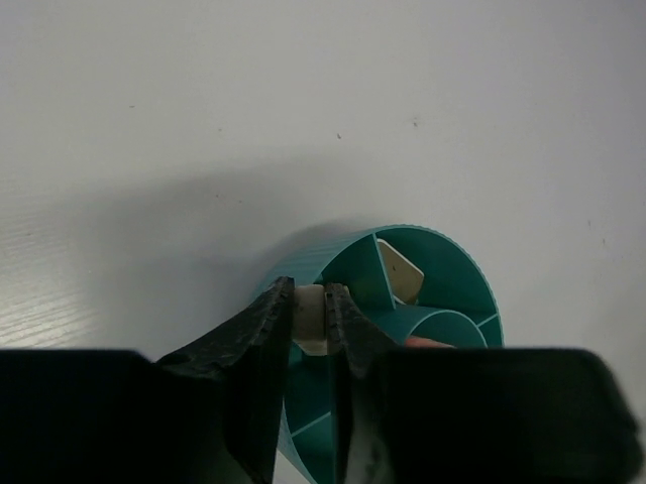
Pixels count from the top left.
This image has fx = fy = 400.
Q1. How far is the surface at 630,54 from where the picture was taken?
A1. 54.7 cm

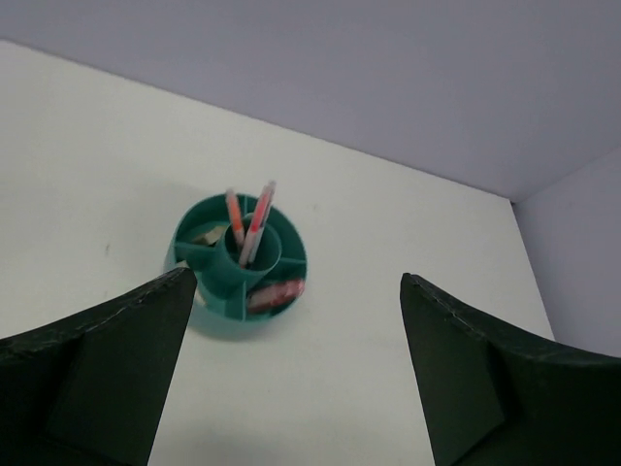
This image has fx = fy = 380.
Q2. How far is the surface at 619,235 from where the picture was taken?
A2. 71.3 cm

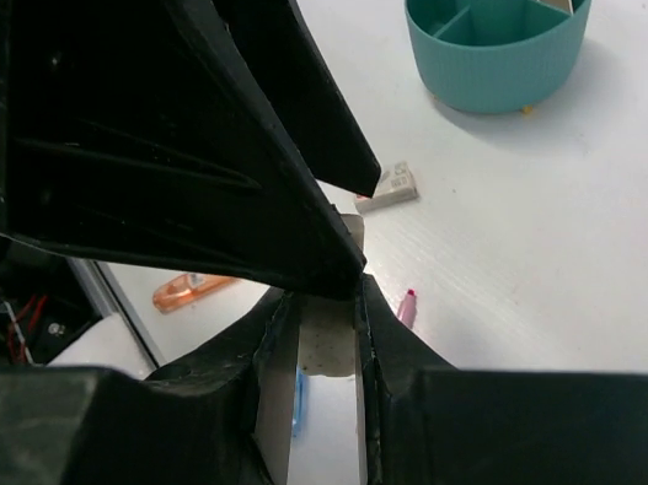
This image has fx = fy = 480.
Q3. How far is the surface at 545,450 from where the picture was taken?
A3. 3.1 cm

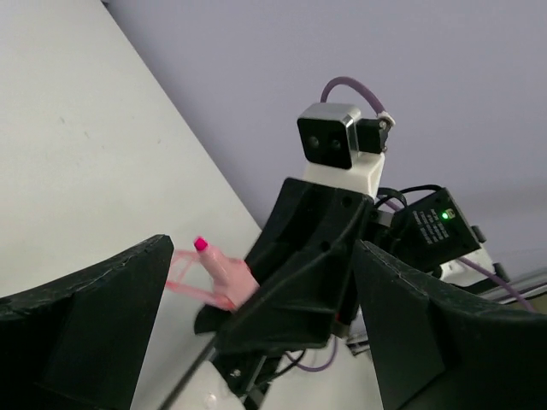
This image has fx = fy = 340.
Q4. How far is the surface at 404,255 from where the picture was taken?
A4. 27.2 cm

